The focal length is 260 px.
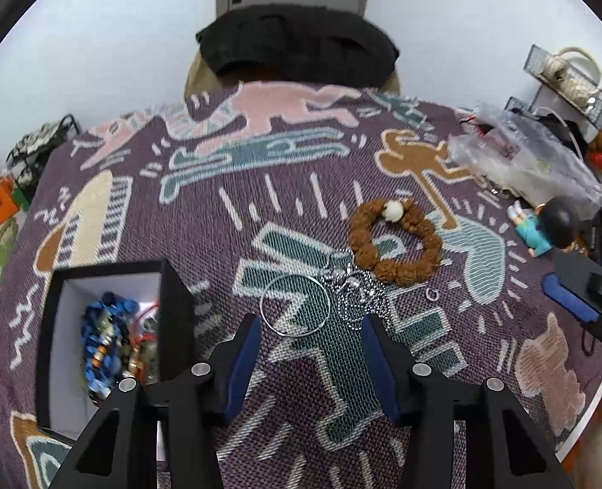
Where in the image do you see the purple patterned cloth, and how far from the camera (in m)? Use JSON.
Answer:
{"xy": [265, 195], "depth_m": 0.249}

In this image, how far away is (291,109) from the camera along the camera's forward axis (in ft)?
1.173

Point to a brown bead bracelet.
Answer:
(394, 239)

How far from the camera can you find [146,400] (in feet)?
0.197

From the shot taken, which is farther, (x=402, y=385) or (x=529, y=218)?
(x=529, y=218)

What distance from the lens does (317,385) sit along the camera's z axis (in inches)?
6.03

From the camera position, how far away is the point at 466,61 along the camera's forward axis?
2.156 feet

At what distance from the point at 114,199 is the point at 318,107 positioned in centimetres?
32.0

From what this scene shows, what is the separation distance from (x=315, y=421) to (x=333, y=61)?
2.049 ft

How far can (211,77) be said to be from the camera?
0.451 metres

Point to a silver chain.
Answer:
(358, 293)

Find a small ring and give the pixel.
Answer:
[432, 293]

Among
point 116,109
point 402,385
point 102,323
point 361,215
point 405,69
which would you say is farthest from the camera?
point 116,109

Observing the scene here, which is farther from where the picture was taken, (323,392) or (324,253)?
(324,253)

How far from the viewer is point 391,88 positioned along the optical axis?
0.517 metres

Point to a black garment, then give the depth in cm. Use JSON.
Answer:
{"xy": [298, 43], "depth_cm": 46.3}

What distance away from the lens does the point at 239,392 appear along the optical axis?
0.074 meters

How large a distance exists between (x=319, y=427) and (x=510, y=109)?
0.825 meters

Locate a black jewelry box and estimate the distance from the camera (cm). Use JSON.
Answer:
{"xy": [175, 304], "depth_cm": 13.6}

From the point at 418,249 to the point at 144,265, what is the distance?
223 mm

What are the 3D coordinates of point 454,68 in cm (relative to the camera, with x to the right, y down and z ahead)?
(61.3, -72.5, 73.0)

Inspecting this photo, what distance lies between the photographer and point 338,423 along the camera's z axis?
5.40 inches

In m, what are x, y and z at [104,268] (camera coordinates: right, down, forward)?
(-0.129, 0.015, 0.133)
